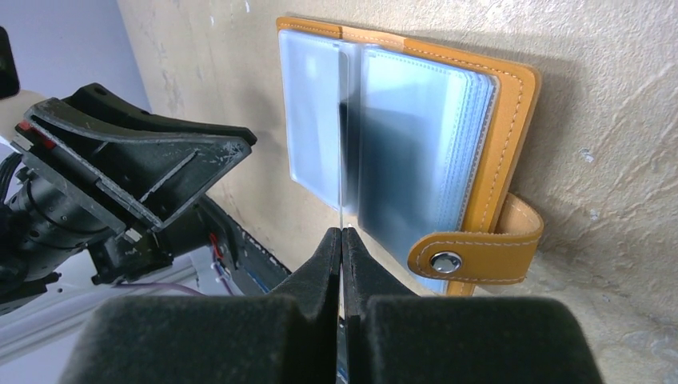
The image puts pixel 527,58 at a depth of 10.8 centimetres.
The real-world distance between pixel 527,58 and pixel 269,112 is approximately 19.3 centimetres.
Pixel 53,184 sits 21.1 centimetres from the camera.
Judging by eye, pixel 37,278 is 27.0 centimetres from the camera.
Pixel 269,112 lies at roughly 26.1 centimetres from the camera.
